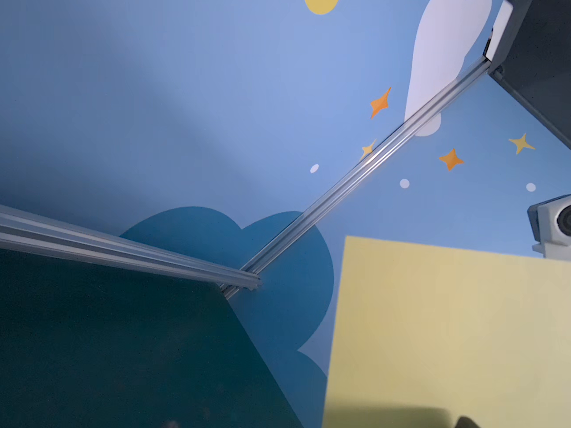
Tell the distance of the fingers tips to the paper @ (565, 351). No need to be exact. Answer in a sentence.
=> The paper @ (565, 351) sits 9 centimeters from the gripper's fingertips.
